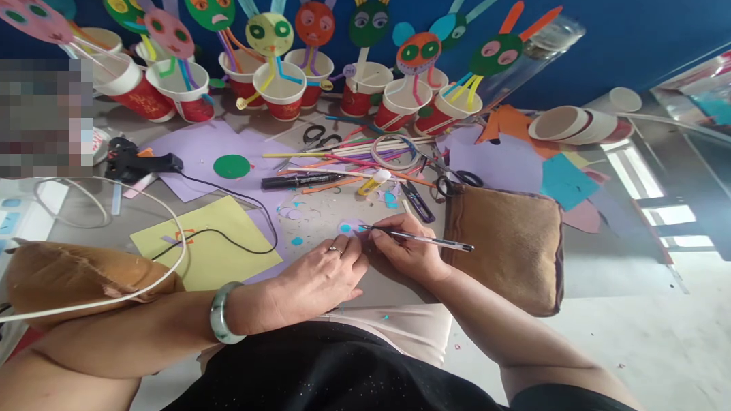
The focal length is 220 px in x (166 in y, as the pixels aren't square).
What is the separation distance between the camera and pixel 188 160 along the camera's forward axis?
0.905 feet

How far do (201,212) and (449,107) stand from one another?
17.03 inches

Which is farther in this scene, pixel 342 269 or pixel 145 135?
pixel 145 135

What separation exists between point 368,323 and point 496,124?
0.580m

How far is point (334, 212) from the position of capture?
0.332m

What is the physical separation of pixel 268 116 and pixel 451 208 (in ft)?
1.234

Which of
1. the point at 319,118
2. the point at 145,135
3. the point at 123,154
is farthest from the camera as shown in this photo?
the point at 319,118

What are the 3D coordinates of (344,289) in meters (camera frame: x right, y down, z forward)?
(-0.023, 0.121, 0.229)

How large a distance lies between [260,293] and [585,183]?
64.1 cm

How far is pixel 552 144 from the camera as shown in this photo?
0.587m

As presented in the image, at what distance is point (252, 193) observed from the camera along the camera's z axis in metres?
0.297

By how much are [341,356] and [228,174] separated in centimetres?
33.4

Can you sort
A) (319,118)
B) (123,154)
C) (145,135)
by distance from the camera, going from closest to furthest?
(123,154) → (145,135) → (319,118)

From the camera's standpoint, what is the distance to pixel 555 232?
402 mm

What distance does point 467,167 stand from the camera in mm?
446

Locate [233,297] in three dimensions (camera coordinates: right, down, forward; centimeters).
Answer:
(-11.9, 11.3, 17.0)

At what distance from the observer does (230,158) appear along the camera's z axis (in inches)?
11.98

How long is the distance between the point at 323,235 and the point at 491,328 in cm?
25.0

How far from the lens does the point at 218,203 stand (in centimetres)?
27.2

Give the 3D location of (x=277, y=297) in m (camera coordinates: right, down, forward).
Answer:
(-0.079, 0.112, 0.179)

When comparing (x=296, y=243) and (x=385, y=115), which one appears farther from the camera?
(x=385, y=115)

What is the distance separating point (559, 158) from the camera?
543 mm

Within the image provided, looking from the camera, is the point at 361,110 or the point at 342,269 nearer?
the point at 342,269
